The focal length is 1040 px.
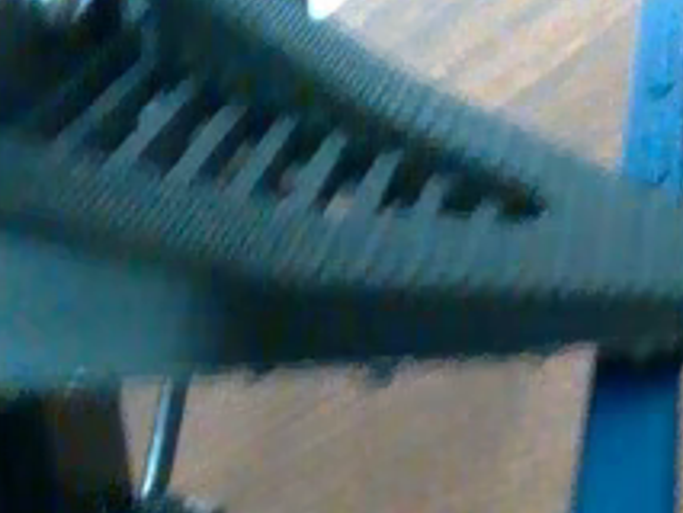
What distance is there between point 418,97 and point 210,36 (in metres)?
0.020

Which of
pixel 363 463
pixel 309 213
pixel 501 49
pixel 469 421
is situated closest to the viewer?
pixel 309 213

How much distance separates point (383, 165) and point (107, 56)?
0.090ft

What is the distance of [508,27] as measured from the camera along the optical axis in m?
0.473

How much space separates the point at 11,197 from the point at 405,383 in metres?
0.370

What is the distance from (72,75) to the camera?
0.093 m

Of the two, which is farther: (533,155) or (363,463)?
(363,463)

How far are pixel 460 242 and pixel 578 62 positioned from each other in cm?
36.9

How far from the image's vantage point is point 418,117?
9.2 cm

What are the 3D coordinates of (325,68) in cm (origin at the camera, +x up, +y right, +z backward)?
(1.7, -0.1, -9.4)

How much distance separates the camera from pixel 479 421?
0.392 m

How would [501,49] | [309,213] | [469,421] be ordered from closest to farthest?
[309,213], [469,421], [501,49]

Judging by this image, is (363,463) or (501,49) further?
(501,49)

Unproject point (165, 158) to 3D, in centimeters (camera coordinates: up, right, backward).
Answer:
(0.8, -1.4, -8.8)

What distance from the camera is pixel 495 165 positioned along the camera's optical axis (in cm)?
8.8

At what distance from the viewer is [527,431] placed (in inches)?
14.63

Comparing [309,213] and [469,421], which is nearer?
[309,213]

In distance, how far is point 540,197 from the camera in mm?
86

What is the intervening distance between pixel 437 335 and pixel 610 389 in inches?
0.61

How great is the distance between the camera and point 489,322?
7.7 cm

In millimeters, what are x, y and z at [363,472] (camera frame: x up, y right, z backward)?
(-89, 10, -429)

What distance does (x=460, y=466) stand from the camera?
0.390 meters
